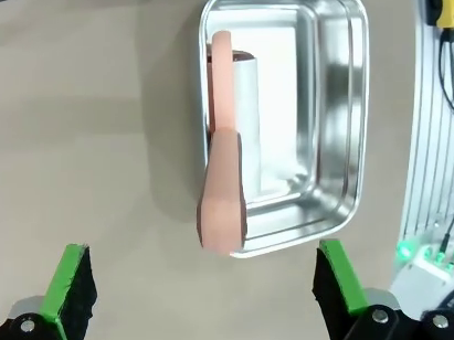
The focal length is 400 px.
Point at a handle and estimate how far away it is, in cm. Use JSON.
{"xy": [221, 194], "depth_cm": 21.4}
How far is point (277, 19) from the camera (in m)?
0.298
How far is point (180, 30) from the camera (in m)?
0.280
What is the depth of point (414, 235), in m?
0.635
